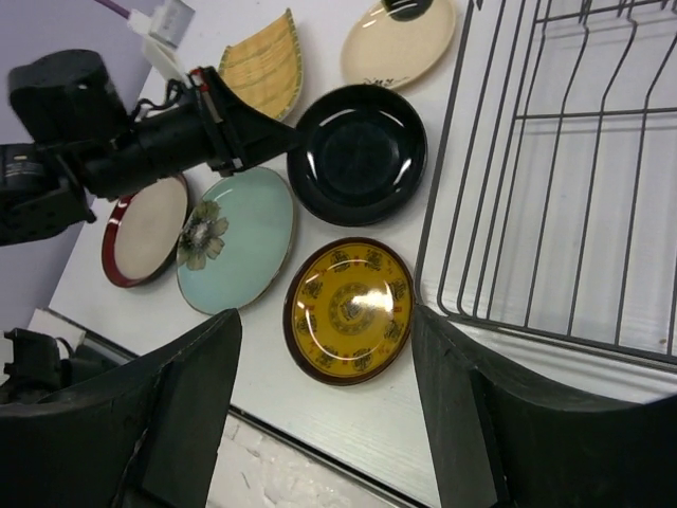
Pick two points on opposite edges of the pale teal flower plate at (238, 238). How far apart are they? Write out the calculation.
Physical size ~ 20.0 cm
Opposite edges: (195, 308), (276, 173)
Size in the image = sqrt((276 - 195)**2 + (308 - 173)**2) = 157 px
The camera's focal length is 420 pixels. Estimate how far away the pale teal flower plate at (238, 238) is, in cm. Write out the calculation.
Depth = focal length * physical size / size in the image = 420 * 20.0 / 157 = 53.5 cm
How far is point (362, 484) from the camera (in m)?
0.374
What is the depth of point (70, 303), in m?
0.723
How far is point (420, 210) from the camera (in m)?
0.429
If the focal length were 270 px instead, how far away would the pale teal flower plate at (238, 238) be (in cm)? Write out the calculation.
Depth = focal length * physical size / size in the image = 270 * 20.0 / 157 = 34.4 cm
